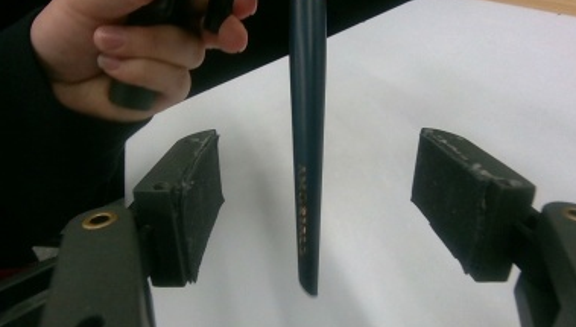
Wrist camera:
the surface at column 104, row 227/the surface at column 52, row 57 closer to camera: the surface at column 104, row 227
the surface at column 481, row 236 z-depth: 8 cm
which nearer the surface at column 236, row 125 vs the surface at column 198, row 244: the surface at column 198, row 244
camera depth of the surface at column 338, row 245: 22 cm
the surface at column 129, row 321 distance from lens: 5 cm
